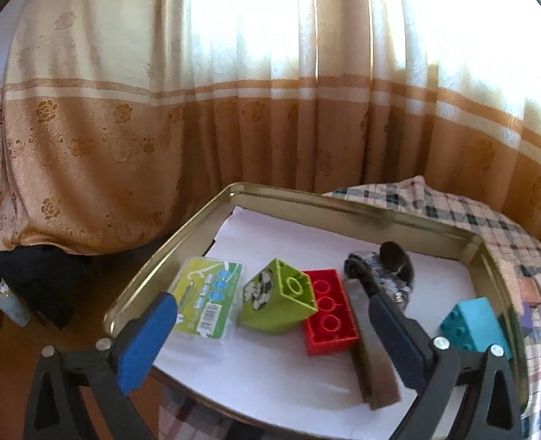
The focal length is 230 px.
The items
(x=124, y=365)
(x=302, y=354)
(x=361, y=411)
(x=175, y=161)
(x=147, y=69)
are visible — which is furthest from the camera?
(x=175, y=161)

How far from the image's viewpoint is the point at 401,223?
208 millimetres

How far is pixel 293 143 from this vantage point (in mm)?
682

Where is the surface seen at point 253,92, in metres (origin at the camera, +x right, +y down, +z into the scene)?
(-0.057, -0.429, 0.695)

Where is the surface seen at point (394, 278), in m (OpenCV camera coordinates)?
(0.094, 0.044, 0.155)

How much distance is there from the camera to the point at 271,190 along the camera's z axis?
0.241 metres

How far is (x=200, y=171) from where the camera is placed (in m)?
1.076

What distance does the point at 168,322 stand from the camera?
0.090 m

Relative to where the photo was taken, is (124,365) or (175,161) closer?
(124,365)

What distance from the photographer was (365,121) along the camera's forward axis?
1.579 ft

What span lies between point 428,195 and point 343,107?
0.958ft

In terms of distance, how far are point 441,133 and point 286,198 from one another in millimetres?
398

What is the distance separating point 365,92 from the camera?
0.440 meters

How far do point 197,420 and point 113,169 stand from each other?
882mm

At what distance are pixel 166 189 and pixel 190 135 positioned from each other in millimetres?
275

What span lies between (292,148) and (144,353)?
0.691 m

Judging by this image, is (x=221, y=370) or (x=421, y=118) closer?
(x=221, y=370)

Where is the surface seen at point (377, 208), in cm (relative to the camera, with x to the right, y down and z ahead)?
(10.6, -1.2, 21.2)

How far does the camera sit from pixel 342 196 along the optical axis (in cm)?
32.2

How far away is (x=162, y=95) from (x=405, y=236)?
3.396 ft

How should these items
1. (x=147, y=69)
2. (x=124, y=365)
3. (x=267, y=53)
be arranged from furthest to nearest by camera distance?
1. (x=147, y=69)
2. (x=267, y=53)
3. (x=124, y=365)

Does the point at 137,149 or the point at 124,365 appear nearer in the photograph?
the point at 124,365

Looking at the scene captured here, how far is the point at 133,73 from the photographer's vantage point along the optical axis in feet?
2.160
